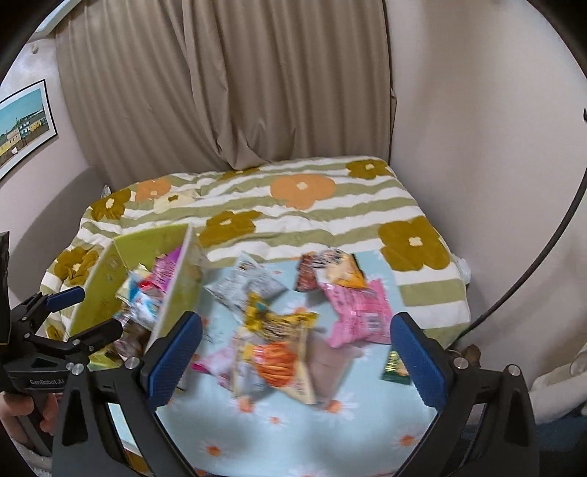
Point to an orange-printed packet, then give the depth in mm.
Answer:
(275,366), 235 mm

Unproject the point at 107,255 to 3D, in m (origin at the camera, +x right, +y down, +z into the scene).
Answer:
(-0.429, 0.013, 0.387)

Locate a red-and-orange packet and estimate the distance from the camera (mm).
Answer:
[330,271], 362 mm

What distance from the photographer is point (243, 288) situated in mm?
358

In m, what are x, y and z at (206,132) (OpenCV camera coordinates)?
(-0.479, -0.640, 1.041)

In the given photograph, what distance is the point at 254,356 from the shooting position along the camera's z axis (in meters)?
0.241

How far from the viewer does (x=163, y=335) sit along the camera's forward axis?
256 mm

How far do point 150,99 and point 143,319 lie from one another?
4.317 ft

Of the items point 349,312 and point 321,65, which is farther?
point 321,65

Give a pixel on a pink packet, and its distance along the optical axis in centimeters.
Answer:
(361, 319), 29.6 centimeters

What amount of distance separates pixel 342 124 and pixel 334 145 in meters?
0.153

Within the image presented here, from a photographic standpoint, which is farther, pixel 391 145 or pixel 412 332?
pixel 391 145

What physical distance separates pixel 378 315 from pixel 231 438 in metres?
0.286

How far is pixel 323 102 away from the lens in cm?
107.1

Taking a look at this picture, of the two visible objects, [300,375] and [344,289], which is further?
[344,289]

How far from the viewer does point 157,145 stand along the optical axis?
1140 mm

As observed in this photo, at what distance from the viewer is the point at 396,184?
0.902 metres

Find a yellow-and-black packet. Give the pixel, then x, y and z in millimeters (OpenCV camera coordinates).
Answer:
[279, 323], at (-21, 103, 307)

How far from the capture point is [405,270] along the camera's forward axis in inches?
24.01

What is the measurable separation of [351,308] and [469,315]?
500mm

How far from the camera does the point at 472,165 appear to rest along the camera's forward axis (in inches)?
21.47
